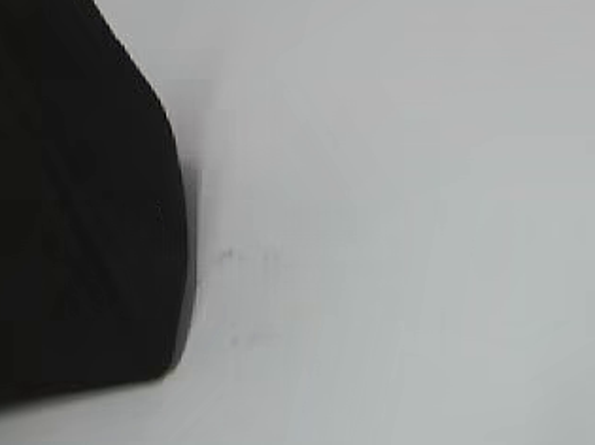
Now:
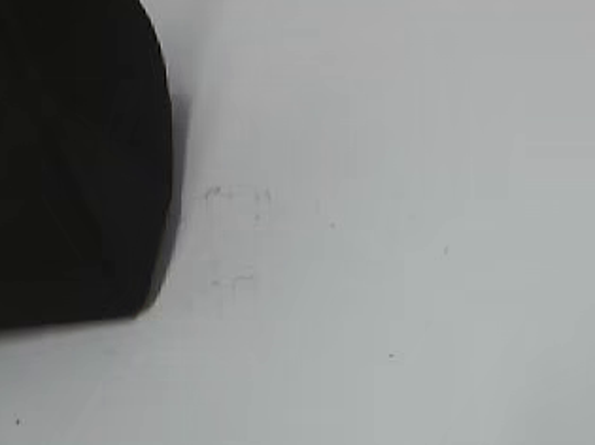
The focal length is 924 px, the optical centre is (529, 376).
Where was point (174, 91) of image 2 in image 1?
[183, 159]
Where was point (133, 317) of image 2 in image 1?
[157, 379]
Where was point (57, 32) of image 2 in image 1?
[78, 125]
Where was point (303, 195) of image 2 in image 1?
[310, 251]
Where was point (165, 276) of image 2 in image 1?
[186, 336]
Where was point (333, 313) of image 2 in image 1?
[345, 363]
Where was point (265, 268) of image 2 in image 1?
[279, 323]
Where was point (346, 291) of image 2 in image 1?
[356, 340]
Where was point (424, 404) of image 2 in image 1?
[434, 444]
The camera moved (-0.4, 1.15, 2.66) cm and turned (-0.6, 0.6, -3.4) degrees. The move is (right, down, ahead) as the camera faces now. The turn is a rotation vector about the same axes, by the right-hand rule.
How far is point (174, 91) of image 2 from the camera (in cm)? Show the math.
In image 1: (183, 159)
Lens distortion: small
Without the rotation = (183, 159) rotated by (0.6, -0.6, 3.4) degrees = (185, 127)
Parallax in y = 127 − 91 = 36 px
Pixels from centre = 127 − 376 = -249 px
Depth = (focal length × move down − pixels from centre × move ahead) / parallax = (924 × 1.15 − (-249) × 2.66) / 36 = (1062.6 − (-662.34)) / 36 = 1724.94 / 36 = 47.9 cm
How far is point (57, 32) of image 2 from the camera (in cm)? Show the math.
In image 1: (78, 125)
Lens distortion: small
Without the rotation = (78, 125) rotated by (0.6, -0.6, 3.4) degrees = (81, 86)
Parallax in y = 86 − 32 = 54 px
Pixels from centre = 86 − 376 = -290 px
Depth = (focal length × move down − pixels from centre × move ahead) / parallax = (924 × 1.15 − (-290) × 2.66) / 54 = (1062.6 − (-771.4)) / 54 = 1834 / 54 = 34.0 cm
